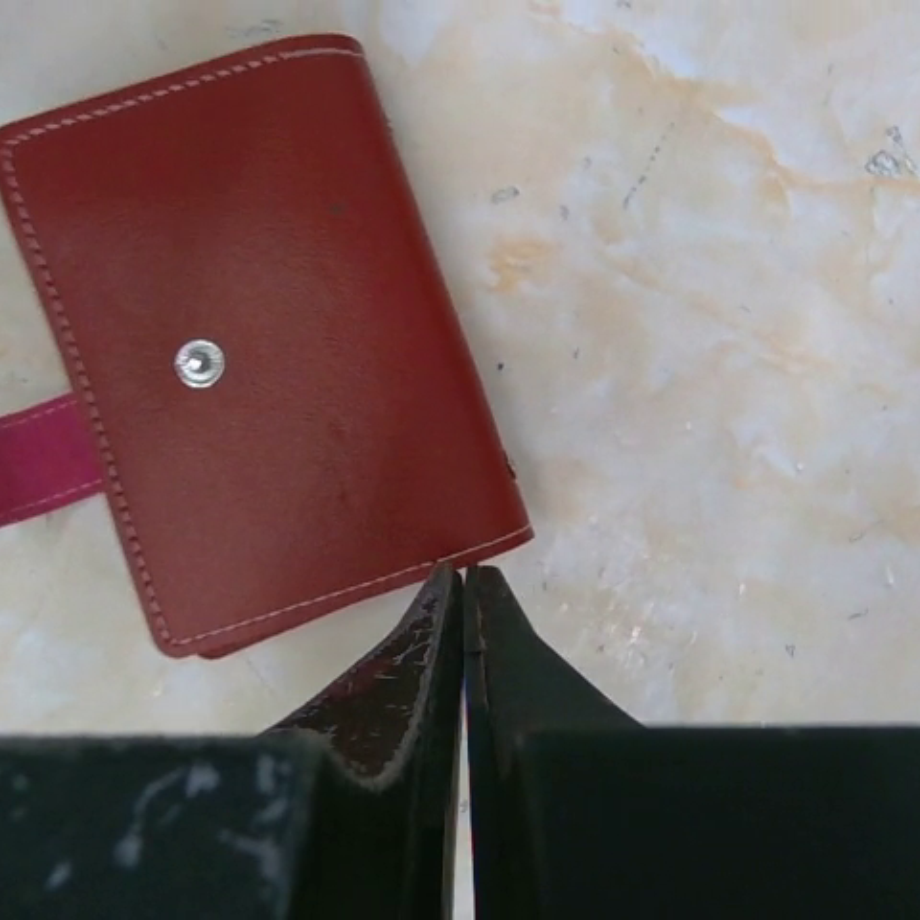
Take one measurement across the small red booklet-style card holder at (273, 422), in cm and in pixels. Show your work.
Real size ≈ 10.3 cm
Edge pixels: (10, 124), (200, 653)
Apparent size = √((200 − 10)² + (653 − 124)²) = 562 px
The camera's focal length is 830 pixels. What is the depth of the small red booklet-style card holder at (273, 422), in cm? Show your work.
Depth = focal length × real size ÷ apparent size = 830 × 10.3 ÷ 562 = 15.2 cm
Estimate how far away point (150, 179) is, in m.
0.151
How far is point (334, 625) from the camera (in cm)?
17.6
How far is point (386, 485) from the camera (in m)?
0.158
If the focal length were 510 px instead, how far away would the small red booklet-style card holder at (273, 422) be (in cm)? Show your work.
Depth = focal length × real size ÷ apparent size = 510 × 10.3 ÷ 562 = 9.3 cm
